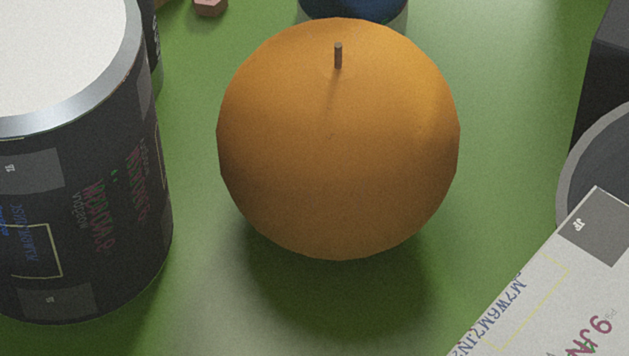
Question: What's the distance to the spot at pixel (567, 193) from the camera position?
Answer: 38.9 centimeters

Question: Depth of the spot at pixel (67, 151) from the viewer?
Answer: 41.2 centimeters

Question: So how far away from us is the spot at pixel (86, 174) in this picture?
Answer: 42.4 centimeters

Question: Kindly provide the distance between the spot at pixel (567, 193) and the spot at pixel (225, 95).
Answer: 13.3 centimeters

